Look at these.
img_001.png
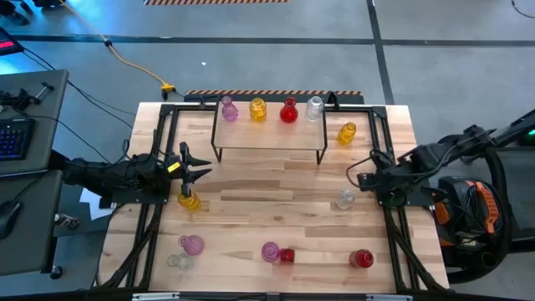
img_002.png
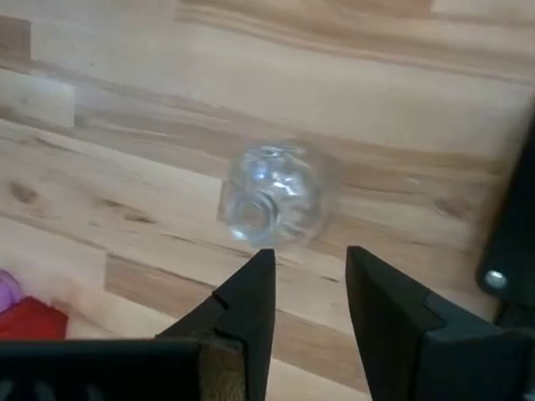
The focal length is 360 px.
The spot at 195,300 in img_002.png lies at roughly 307 mm from the camera.
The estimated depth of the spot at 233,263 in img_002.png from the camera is 287 mm.
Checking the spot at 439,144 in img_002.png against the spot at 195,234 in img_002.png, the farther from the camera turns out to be the spot at 195,234 in img_002.png.
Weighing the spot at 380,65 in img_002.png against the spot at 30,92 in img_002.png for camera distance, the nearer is the spot at 380,65 in img_002.png.
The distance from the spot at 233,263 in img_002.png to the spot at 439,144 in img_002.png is 171 mm.
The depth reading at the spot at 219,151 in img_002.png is 272 mm.
